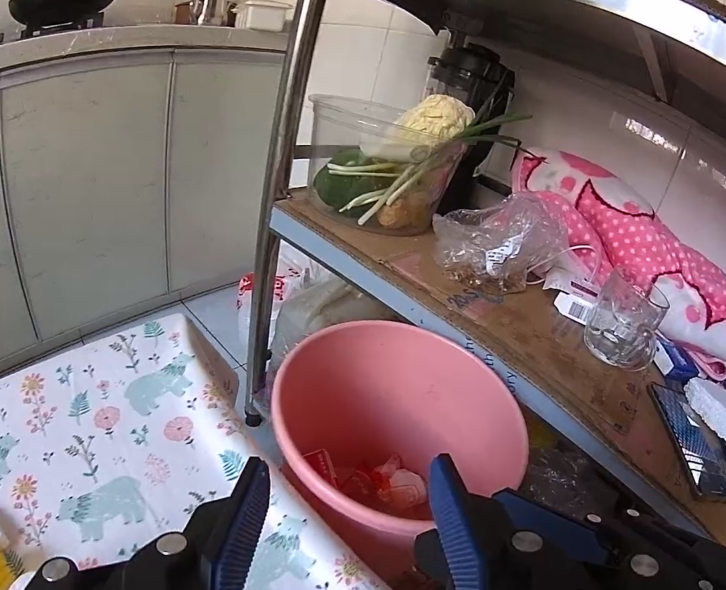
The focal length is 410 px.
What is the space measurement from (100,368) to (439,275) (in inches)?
14.47

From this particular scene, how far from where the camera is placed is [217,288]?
1210mm

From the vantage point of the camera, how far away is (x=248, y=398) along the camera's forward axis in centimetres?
79.5

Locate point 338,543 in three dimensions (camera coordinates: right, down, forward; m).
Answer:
(-0.014, 0.150, 0.217)

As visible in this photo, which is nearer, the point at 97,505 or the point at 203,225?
the point at 97,505

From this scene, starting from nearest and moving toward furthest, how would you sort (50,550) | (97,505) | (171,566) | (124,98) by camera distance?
(171,566)
(50,550)
(97,505)
(124,98)

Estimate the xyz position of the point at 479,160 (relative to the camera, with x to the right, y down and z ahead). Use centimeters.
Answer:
(17.7, -21.2, 59.4)

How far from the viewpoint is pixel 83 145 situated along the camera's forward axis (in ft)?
2.245

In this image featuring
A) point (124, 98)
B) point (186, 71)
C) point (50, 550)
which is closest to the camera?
point (50, 550)

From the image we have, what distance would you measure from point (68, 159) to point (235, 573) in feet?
3.006

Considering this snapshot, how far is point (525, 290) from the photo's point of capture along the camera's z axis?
49.3cm

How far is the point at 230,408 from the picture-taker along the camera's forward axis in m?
0.291

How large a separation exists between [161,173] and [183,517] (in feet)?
2.859

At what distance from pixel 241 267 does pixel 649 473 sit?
3.837ft

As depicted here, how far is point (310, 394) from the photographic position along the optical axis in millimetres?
387

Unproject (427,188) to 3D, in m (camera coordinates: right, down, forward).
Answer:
(0.084, -0.141, 0.523)

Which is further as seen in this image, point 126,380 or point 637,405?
point 637,405

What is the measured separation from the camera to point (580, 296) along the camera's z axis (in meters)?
0.458

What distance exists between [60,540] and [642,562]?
290 mm

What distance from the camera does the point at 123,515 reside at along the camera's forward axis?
0.200 meters

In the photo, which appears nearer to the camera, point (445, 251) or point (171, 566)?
point (171, 566)

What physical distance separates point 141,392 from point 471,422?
32.0cm

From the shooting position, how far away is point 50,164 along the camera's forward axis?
25.28 inches
